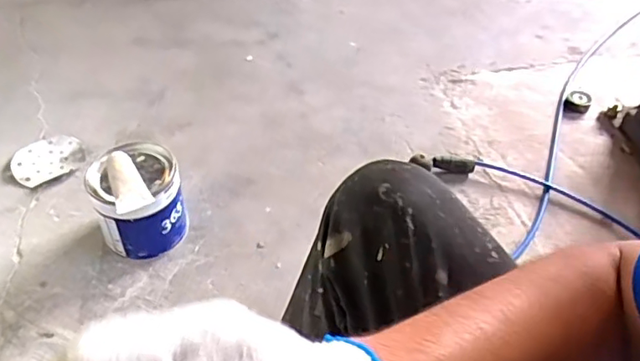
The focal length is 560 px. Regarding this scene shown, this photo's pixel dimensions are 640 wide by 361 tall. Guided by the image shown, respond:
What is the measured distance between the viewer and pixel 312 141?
1242 millimetres

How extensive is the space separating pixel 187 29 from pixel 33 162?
2.216ft

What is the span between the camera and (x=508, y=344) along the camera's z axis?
0.284 meters

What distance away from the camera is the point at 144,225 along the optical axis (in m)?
0.968

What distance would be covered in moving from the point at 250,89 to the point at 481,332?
118.5cm

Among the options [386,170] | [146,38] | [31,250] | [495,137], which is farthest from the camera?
[146,38]

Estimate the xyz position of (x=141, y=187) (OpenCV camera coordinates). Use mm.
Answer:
(-290, 11, 905)

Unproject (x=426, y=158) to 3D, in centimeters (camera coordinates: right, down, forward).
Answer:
(21.9, -4.5, 114.8)

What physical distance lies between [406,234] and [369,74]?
3.297ft

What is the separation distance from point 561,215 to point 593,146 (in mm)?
256

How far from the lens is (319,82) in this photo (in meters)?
1.413

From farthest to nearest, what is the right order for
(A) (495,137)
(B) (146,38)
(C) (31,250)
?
1. (B) (146,38)
2. (A) (495,137)
3. (C) (31,250)

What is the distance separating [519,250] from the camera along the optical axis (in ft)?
3.405

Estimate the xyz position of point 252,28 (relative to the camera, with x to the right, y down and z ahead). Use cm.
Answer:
(-19.6, -44.1, 162.0)

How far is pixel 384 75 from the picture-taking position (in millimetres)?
1418

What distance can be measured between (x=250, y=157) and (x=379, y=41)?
596mm

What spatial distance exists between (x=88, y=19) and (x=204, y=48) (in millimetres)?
419

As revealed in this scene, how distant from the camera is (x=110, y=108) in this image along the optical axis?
4.370 ft

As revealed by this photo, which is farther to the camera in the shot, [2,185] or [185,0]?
[185,0]

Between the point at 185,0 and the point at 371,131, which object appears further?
the point at 185,0

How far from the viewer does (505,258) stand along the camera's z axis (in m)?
0.475

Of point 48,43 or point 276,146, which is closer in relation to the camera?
point 276,146

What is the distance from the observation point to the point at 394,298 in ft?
1.488
